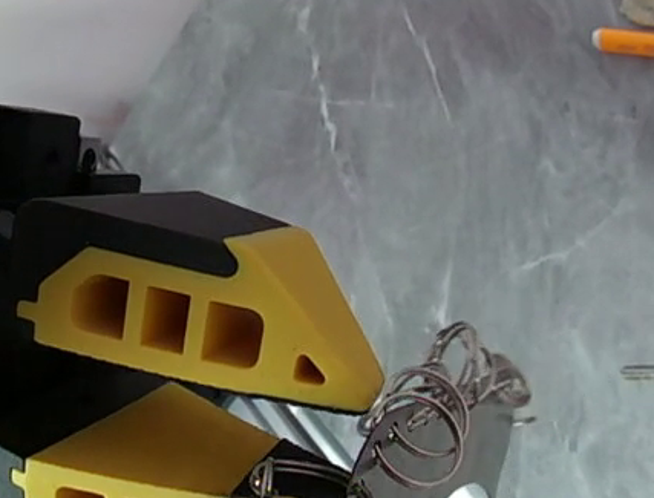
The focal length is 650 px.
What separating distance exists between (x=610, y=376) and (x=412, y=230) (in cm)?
18.0

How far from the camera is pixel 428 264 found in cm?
45.3

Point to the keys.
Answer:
(432,402)

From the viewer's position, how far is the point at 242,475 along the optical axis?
12.3 cm

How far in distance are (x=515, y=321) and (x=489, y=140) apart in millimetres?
129

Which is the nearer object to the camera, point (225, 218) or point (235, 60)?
point (225, 218)

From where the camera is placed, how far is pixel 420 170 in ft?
1.554

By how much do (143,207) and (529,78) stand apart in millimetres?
383

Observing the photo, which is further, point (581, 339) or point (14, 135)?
point (581, 339)

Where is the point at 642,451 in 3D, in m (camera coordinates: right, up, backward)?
(0.190, -0.121, -0.333)

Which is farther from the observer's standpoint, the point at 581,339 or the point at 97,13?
the point at 97,13

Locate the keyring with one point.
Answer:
[449, 494]

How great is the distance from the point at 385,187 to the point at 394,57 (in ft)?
0.364

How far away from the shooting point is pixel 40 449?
117mm

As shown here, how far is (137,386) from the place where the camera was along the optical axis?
0.157m

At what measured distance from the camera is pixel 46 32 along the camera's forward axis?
65.0cm

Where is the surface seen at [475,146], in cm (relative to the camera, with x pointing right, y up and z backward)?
(10.7, 7.1, -45.0)

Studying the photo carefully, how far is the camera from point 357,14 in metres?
0.546

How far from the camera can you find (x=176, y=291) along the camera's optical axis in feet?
0.341
